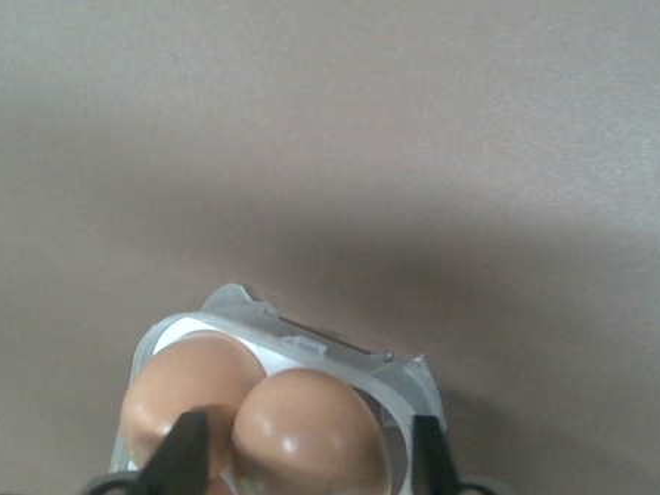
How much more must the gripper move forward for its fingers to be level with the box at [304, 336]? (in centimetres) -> 4.1 centimetres
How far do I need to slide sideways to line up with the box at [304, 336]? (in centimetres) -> left: 0.5 centimetres
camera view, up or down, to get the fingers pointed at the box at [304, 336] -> up
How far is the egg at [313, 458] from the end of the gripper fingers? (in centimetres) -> 1.9 centimetres
